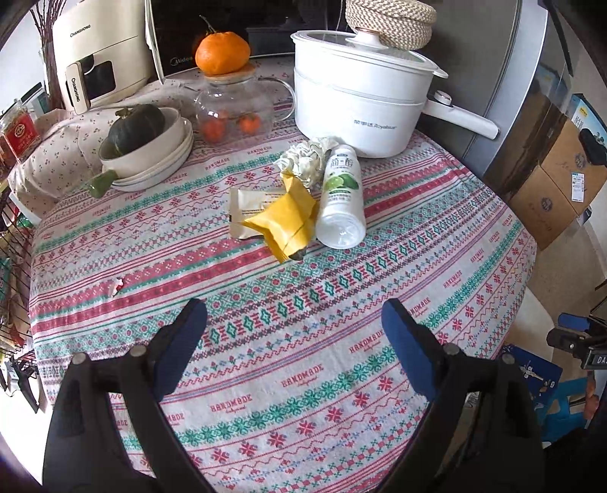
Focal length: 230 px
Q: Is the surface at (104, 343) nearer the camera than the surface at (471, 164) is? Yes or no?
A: yes
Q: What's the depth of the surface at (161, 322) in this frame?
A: Roughly 201 mm from the viewpoint.
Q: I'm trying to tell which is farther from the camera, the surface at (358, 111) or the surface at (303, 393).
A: The surface at (358, 111) is the more distant one.
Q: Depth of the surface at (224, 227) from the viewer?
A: Estimated at 269 mm.
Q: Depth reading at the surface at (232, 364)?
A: I'd estimate 186 mm.
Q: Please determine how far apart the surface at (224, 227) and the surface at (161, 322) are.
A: It comes to 131 mm.
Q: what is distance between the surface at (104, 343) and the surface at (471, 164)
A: Best guess: 748 mm.
